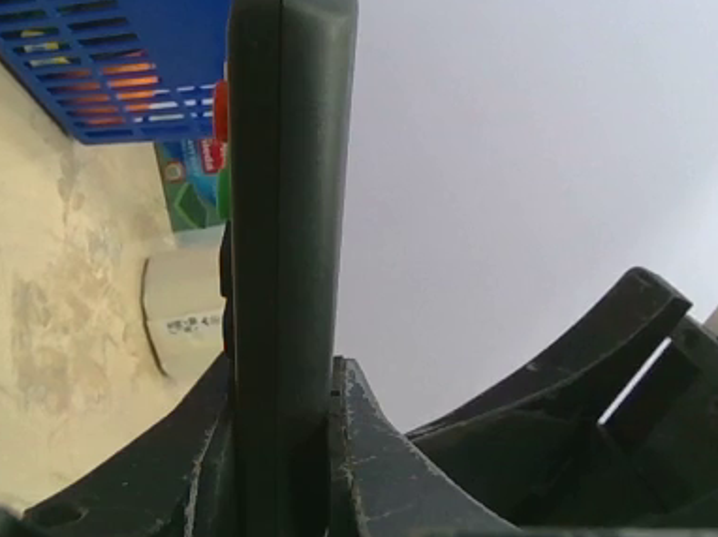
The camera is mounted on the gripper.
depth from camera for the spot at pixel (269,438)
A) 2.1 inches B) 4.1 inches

B)

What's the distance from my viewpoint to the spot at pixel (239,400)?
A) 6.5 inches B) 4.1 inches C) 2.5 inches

B)

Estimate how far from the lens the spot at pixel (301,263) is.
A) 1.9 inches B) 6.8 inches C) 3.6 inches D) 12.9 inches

C)

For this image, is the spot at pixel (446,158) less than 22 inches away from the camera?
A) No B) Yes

A)

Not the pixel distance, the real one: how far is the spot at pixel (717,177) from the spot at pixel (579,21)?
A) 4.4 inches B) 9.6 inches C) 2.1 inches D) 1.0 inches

B)

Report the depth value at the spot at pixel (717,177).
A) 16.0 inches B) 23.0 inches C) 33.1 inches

C)

